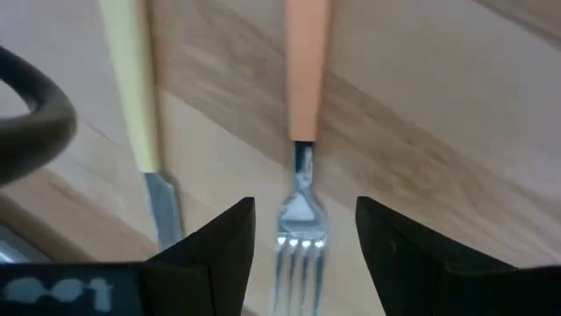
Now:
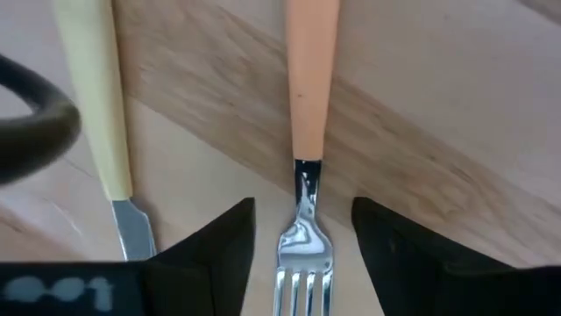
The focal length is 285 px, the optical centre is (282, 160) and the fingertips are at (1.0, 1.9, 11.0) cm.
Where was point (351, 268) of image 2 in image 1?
[343, 237]
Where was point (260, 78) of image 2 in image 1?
[266, 72]
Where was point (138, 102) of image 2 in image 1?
[165, 90]
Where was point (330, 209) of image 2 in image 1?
[323, 186]
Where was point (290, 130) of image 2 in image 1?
[288, 115]
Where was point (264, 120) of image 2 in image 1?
[268, 107]
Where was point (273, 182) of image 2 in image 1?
[274, 160]
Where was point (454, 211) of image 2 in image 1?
[431, 190]
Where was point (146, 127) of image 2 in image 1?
[172, 112]
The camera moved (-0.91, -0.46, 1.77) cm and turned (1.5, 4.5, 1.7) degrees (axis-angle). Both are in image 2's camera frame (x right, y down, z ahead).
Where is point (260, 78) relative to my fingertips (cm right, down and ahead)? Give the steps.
In image 1: (266, 72)
Lens distortion: small
Corrected for the turn = (266, 72) rotated by (-1.5, -4.5, -1.7) degrees = (241, 80)
Disparity in x = 241 - 260 = -19 px
Pixels from centre = 241 - 282 = -41 px
Depth = (focal length * move right - pixels from centre * move ahead) / disparity = (285 * (-0.91) - (-41) * 1.77) / (-19) = (-259.35 - (-72.57)) / (-19) = -186.78 / (-19) = 9.8 cm
Right of the camera = (x - centre x) * depth / focal length = (260 - 282) * 9.8 / 285 = -0.8 cm
Down from the camera = (y - centre y) * depth / focal length = (78 - 160) * 9.8 / 285 = -2.8 cm
From the fingertips = (right, down, depth) - fingertips = (-0.8, -2.8, 9.8) - (1.0, 1.9, 11.0) = (-1.8, -4.7, -1.2) cm
If I closed now, would that point be between the fingertips? no
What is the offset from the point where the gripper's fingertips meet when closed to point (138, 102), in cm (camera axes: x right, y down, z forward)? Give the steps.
In image 1: (165, 90)
Lens distortion: small
Corrected for the turn = (165, 90) rotated by (-1.5, -4.5, -1.7) degrees = (137, 99)
Disparity in y = 99 - 102 = -3 px, too small to triangulate
Depth by eye: about 10.4 cm
Right of the camera = (x - centre x) * depth / focal length = (138 - 282) * 10.4 / 285 = -5.3 cm
Down from the camera = (y - centre y) * depth / focal length = (102 - 160) * 10.4 / 285 = -2.1 cm
From the fingertips = (right, down, depth) - fingertips = (-5.3, -2.1, 10.4) - (1.0, 1.9, 11.0) = (-6.3, -4.0, -0.6) cm
If I closed now, would that point be between the fingertips? no
